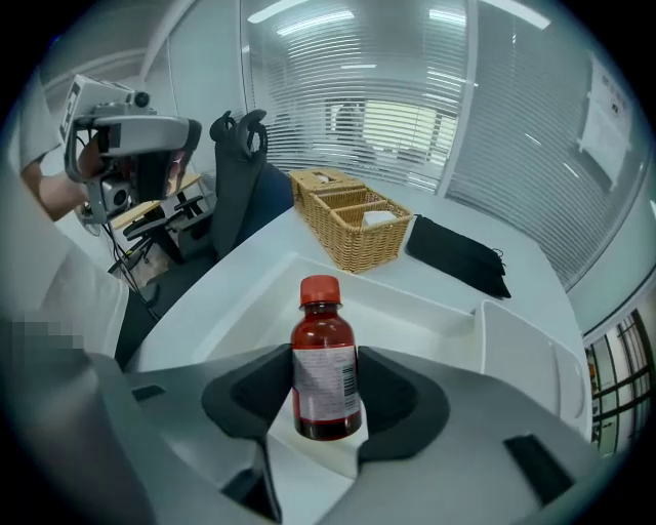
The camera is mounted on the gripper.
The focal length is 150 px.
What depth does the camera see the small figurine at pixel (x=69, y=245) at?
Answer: I can't find the small figurine in this picture.
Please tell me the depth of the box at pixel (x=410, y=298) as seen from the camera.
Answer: 5.8 inches
